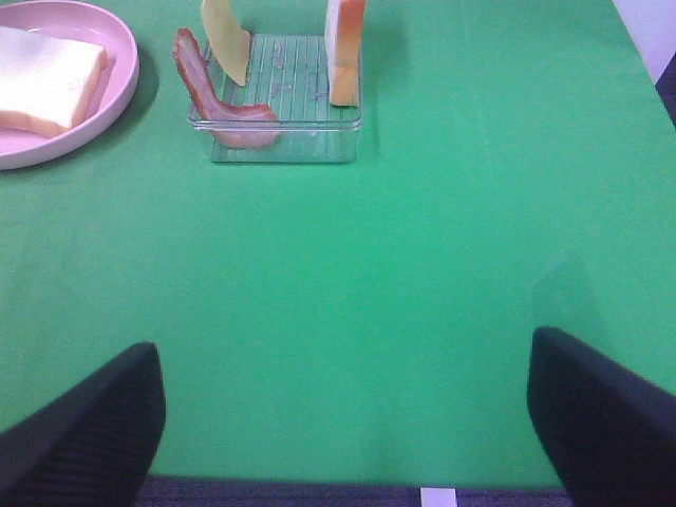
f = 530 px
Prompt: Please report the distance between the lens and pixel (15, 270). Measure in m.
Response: The depth is 0.379m.

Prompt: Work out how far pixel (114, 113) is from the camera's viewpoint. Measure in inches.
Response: It's about 17.6in away.

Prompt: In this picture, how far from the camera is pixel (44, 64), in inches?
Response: Pixel (44, 64) sits about 18.5in away.

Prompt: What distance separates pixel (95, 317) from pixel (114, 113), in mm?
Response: Best guess: 183mm.

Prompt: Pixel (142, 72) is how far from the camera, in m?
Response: I'd say 0.500m.

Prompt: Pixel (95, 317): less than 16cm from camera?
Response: no

